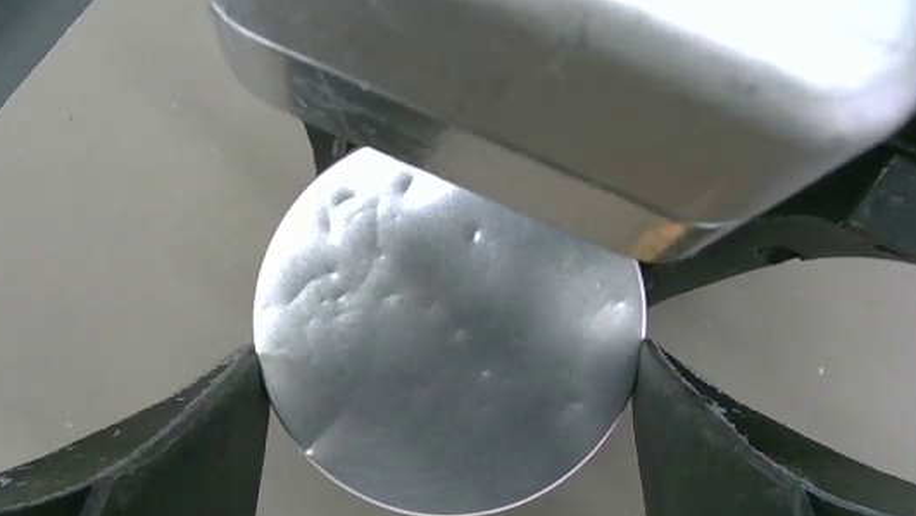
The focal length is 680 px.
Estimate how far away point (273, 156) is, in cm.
20.1
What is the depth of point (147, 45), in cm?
19.8
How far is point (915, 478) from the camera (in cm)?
21.4
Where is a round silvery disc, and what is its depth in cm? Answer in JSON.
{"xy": [447, 342], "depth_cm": 13.7}
